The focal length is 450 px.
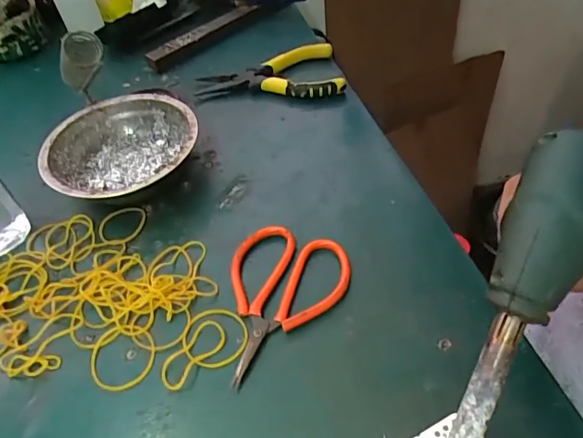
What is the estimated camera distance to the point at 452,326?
0.287 metres

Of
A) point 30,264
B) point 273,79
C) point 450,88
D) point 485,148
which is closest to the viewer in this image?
point 30,264

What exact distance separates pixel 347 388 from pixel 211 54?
391 millimetres

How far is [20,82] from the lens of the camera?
21.00 inches

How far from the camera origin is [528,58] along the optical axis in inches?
33.97

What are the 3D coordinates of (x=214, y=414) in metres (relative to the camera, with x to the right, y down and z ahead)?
(-0.045, 0.115, 0.264)

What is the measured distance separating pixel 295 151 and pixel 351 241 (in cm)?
11.0

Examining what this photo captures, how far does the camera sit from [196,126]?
1.225 feet

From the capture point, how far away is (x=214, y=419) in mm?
263

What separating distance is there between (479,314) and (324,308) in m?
0.099

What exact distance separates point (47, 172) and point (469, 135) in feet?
2.818

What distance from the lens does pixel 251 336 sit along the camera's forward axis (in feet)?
0.948

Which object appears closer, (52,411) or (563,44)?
(52,411)

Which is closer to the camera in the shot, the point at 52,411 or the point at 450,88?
the point at 52,411

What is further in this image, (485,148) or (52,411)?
(485,148)

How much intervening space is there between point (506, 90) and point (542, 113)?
6.40 inches

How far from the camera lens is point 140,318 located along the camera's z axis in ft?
1.007

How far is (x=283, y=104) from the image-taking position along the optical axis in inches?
17.79

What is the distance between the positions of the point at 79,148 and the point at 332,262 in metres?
0.248

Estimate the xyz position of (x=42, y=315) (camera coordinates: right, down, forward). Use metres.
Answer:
(-0.173, 0.067, 0.313)

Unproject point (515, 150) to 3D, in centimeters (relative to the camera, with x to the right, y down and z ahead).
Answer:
(54.4, -16.6, 109.1)

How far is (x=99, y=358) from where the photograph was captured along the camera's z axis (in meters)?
0.292

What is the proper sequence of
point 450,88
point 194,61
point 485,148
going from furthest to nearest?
point 485,148 → point 450,88 → point 194,61
